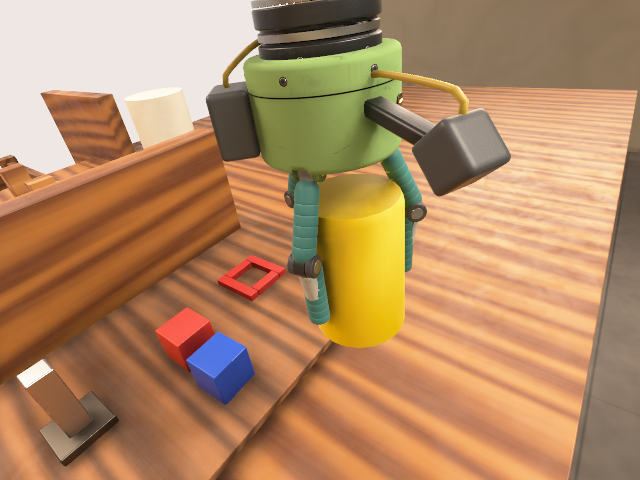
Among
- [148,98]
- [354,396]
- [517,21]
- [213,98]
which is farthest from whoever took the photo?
[517,21]

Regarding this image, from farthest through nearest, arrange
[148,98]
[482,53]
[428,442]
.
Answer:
[482,53] > [148,98] > [428,442]

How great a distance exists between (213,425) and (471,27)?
3.38 meters

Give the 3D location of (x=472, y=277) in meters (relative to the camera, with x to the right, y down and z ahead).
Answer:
(0.241, 0.059, 0.578)

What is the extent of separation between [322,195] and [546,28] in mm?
3243

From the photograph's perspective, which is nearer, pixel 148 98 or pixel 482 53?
pixel 148 98

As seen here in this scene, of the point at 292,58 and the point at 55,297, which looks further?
the point at 55,297

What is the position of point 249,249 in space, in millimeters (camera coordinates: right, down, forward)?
(-132, 18, 686)

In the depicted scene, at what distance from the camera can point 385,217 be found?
202 mm

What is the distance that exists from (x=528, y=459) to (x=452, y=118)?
37.1 cm

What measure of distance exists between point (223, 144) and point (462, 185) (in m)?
0.12

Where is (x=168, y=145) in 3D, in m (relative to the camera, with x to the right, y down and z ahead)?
(-0.250, -0.156, 0.604)

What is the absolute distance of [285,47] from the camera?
0.17 metres

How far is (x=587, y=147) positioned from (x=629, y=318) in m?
0.92

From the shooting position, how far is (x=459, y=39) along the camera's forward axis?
2.98m

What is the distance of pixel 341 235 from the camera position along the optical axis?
0.665 ft

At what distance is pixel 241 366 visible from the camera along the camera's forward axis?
0.42m

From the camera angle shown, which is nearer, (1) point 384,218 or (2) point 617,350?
(1) point 384,218

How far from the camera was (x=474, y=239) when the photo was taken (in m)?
0.66

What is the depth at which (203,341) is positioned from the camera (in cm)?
46.7

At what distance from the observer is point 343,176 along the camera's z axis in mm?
248

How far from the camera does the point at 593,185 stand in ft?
2.54

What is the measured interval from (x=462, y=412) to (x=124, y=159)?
57.9 centimetres
